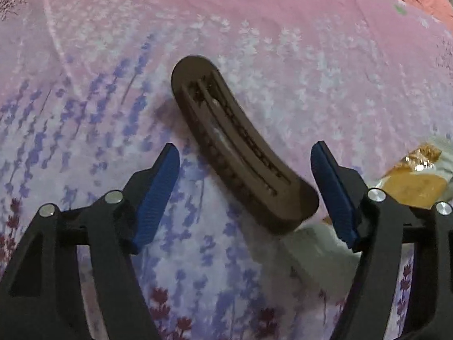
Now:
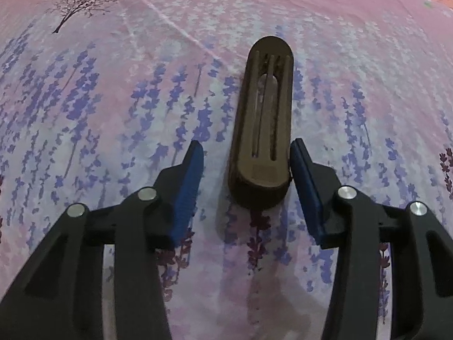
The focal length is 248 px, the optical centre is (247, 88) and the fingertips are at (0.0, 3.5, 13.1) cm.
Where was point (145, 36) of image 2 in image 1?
[29, 46]
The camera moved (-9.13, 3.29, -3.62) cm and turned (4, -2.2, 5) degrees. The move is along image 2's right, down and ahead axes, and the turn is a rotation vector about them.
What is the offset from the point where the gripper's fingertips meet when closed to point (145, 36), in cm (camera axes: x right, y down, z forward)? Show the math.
Same point in image 1: (29, 46)
Lens distortion: too large to triangulate
Depth by eye ≈ 18.4 cm
Right of the camera ≈ -8.1 cm
Down from the camera ≈ -4.1 cm
Offset = (right, down, depth) - fingertips = (-8.1, -4.1, 18.4) - (0.0, 3.5, 13.1) = (-8.1, -7.6, 5.3) cm
Between the fingers? no
